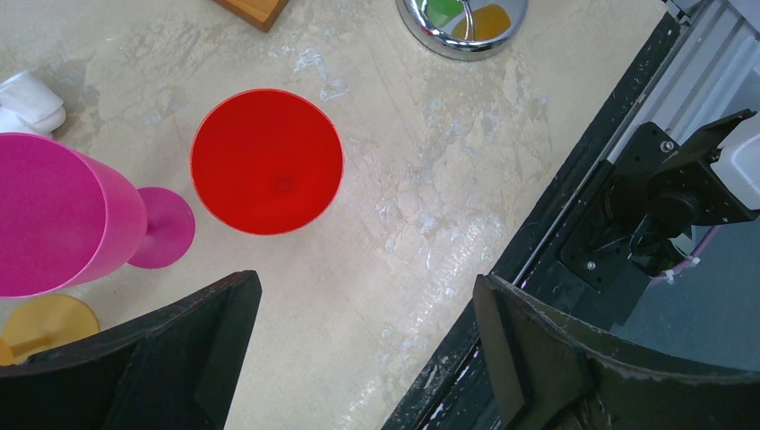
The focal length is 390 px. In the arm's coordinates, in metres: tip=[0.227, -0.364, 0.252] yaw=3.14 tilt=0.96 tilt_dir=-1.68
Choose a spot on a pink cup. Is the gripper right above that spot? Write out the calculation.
Pink cup: pixel (82, 224)
Where the gripper would land: (339, 268)
Offset right in the picture ≈ -0.188 m
Offset up in the picture ≈ 0.033 m
Picture right, in the arm's axes = (cos(yaw), sin(yaw)) = (cos(3.14), sin(3.14)) = (-1.000, 0.002)
Picture up, in the arm's axes = (-sin(yaw), cos(yaw)) = (-0.002, -1.000)
Move = offset right * picture right + offset up * picture up = -0.188 * (-1.000, 0.002) + 0.033 * (-0.002, -1.000) = (0.188, -0.033) m
Goal = tip + move = (0.227, -0.364) + (0.188, -0.033) = (0.415, -0.397) m
Distance to move = sqrt(0.188^2 + (-0.033)^2) = 0.191 m
Lined up (within 0.02 m)? 0.191 >= 0.02, so no
